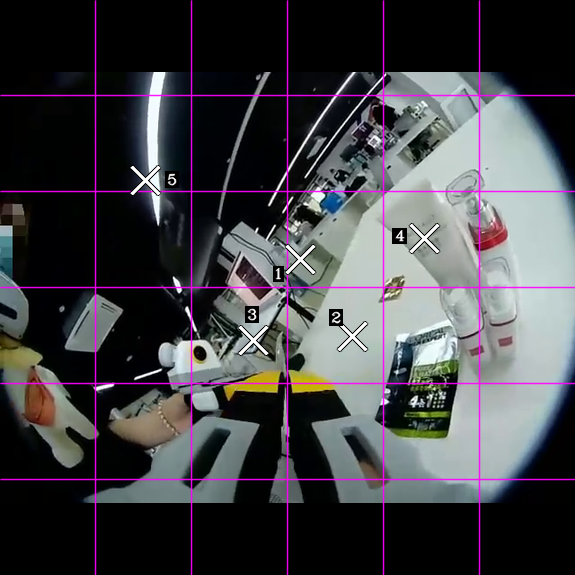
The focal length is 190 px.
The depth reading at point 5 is 1.47 meters.
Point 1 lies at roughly 3.83 meters from the camera.
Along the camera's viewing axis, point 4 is 0.12 meters out.
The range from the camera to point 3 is 0.67 meters.
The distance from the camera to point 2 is 0.40 meters.
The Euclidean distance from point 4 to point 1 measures 3.75 meters.
